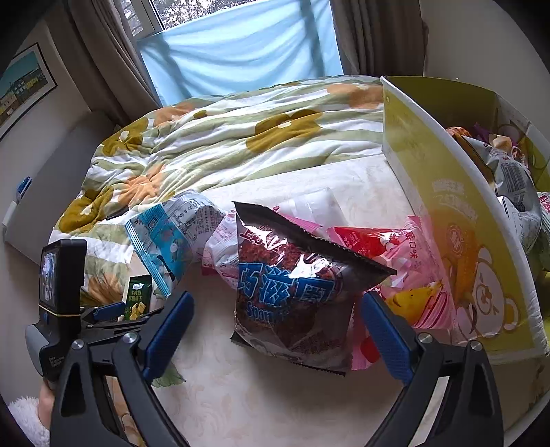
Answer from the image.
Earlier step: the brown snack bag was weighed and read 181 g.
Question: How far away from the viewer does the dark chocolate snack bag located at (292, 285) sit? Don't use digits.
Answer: Five inches.

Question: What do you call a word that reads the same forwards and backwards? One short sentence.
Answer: It's called a palindrome.

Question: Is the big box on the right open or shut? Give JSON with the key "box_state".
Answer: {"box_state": "open"}

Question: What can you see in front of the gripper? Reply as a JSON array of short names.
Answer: ["snack bags", "cardboard box", "bed cover", "pillow", "curtains", "window", "framed picture"]

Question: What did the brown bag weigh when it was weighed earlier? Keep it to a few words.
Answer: 181 g

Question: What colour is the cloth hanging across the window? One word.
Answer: Blue

